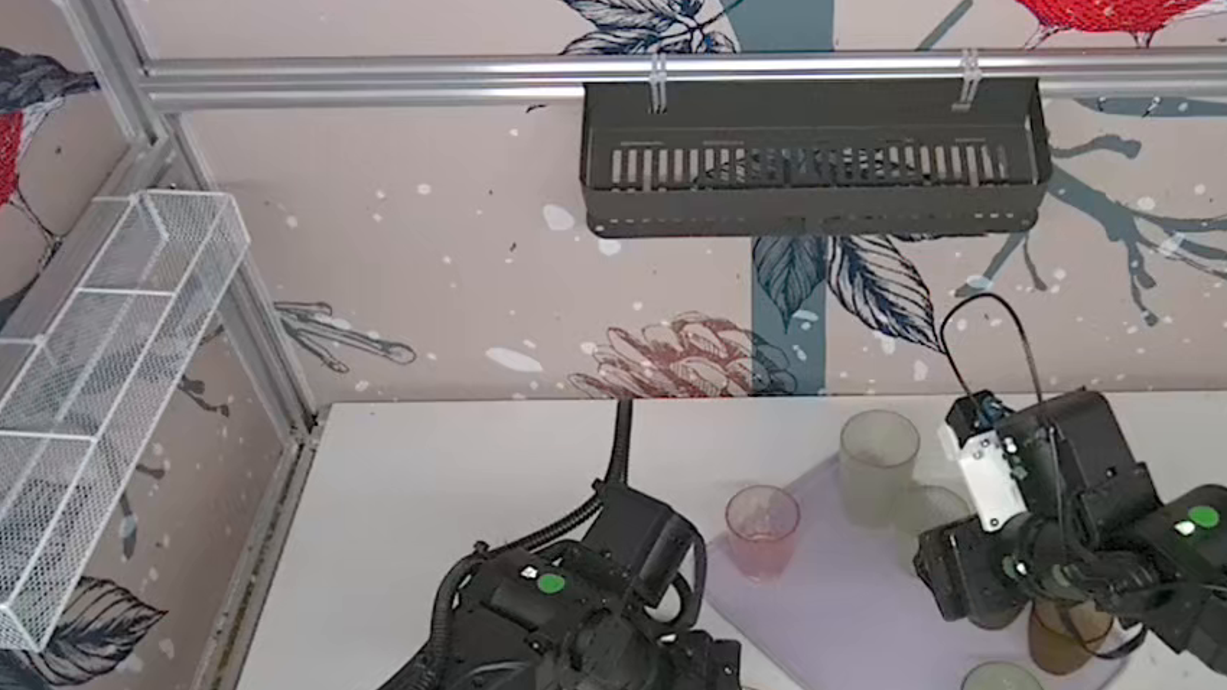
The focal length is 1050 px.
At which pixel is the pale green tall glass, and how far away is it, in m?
(875, 442), 1.058 m
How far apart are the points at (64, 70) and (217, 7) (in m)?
0.134
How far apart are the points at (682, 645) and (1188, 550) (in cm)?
34.4
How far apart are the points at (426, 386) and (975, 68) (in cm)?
70.9
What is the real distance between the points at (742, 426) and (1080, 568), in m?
0.700
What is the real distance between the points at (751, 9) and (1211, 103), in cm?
44.1
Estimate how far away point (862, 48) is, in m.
0.956
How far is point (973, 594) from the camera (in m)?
0.712
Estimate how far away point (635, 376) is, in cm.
123.5
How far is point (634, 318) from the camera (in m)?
1.180
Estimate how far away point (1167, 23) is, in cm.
94.0
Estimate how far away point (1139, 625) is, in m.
0.559
